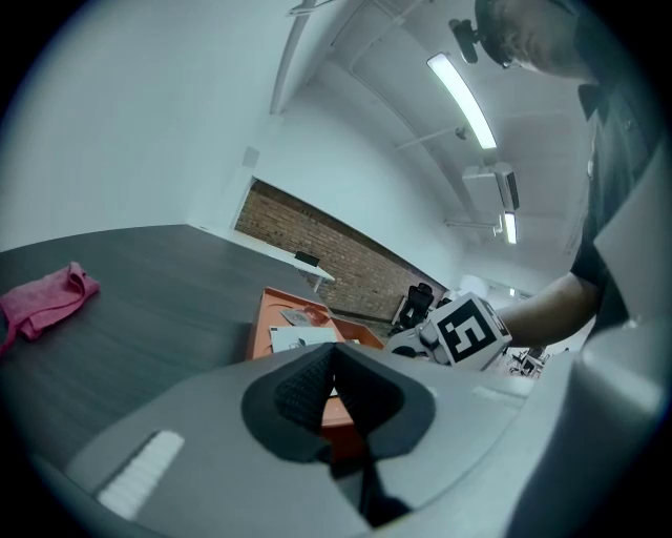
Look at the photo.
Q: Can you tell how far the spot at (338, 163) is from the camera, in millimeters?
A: 1806 mm
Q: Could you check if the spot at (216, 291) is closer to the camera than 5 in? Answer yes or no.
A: No
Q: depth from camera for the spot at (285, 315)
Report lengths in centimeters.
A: 23.4 cm
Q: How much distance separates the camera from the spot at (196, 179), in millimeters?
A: 668 mm
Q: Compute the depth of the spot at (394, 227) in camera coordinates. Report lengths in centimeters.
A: 242.2 cm
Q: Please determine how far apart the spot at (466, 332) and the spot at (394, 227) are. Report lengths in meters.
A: 2.541 m
